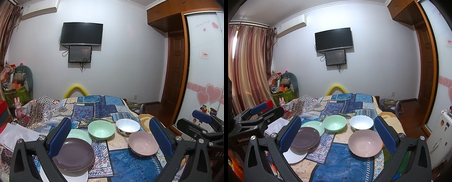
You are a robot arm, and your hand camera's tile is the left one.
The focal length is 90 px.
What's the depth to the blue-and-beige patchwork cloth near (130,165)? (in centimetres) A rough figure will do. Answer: Roughly 27 cm.
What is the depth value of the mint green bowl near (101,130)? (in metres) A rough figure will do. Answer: The camera is 0.49 m from the mint green bowl near (101,130).
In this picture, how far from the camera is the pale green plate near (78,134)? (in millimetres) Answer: Close to 440 mm.
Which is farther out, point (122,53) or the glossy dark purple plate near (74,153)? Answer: Point (122,53) is farther.
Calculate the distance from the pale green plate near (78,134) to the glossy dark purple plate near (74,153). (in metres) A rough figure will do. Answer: approx 0.14 m
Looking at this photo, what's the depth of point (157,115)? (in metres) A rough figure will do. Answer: Looks like 1.80 m.
